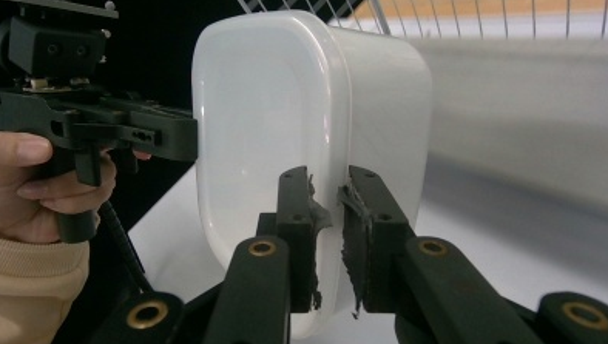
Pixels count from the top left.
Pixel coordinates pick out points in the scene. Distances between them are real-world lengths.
[INFO] measured distance point (199, 244) to point (105, 168): 20.0 cm
[INFO] measured distance point (196, 230) to point (472, 148): 33.1 cm
[INFO] measured distance point (497, 59) to point (601, 283): 21.7 cm
[INFO] distance from camera to point (601, 283): 20.1 cm
[INFO] farther from camera (point (497, 59) vs point (199, 244)): Point (199, 244)
